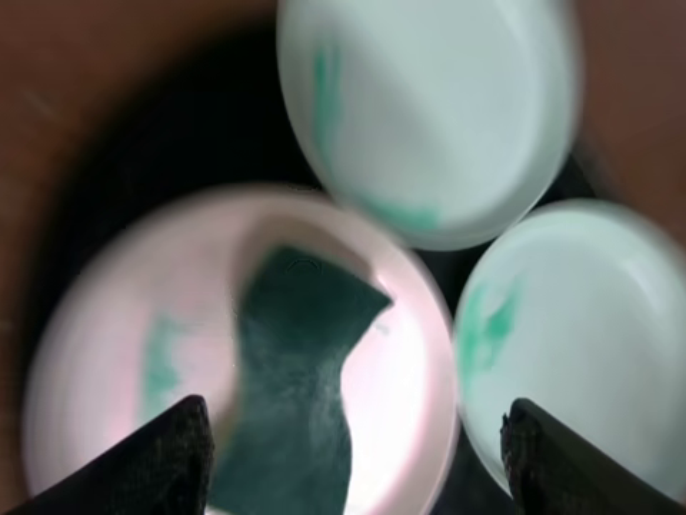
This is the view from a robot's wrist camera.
Query: Give me the range from the camera to the spot at pixel 646,405.
Result: 298 millimetres
Query: how much further is the spot at pixel 592,142 than the spot at pixel 335,369 from the cam
Result: 137 millimetres
Query: What's the distance from my viewpoint to the spot at pixel 59,371?
Result: 190 millimetres
Query: If you measured straight from the spot at pixel 247,371 to the spot at pixel 335,369 with a ruler, what would you get?
Result: 38 millimetres
Query: The spot at pixel 247,371 is how far from the camera?
Result: 197 millimetres
Query: how far away is the spot at pixel 126,289 from the camera in this shot
Result: 197 millimetres
Query: Camera distance of the spot at pixel 152,293?
Result: 205 millimetres
